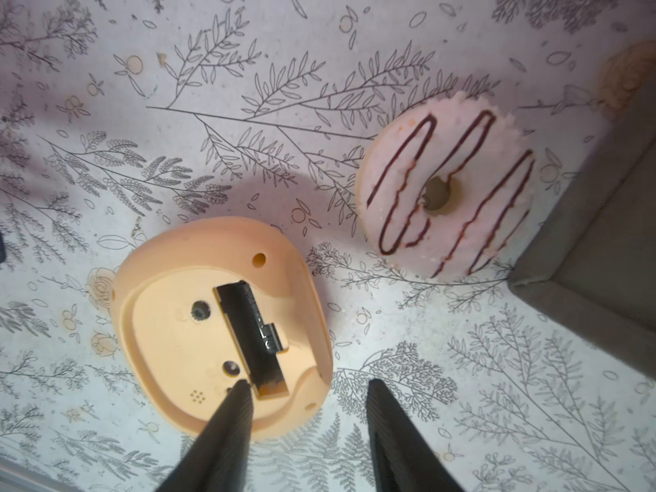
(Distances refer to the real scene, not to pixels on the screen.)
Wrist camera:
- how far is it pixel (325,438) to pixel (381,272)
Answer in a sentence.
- A straight line from pixel (325,438) to pixel (381,272) would be 113 millimeters long.
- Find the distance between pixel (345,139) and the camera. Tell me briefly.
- The scene depth at pixel (345,139) is 134 millimeters.
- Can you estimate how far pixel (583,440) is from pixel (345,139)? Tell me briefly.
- The Euclidean distance from pixel (345,139) to pixel (583,440) measures 206 millimeters.
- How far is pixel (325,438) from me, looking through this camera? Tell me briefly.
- Pixel (325,438) sits 182 millimeters from the camera.
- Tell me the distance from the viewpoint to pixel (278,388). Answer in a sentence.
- From where the picture was taken, pixel (278,388) is about 129 millimeters away.
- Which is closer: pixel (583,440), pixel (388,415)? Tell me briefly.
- Depth-wise, of pixel (583,440) and pixel (388,415), the nearer is pixel (388,415).
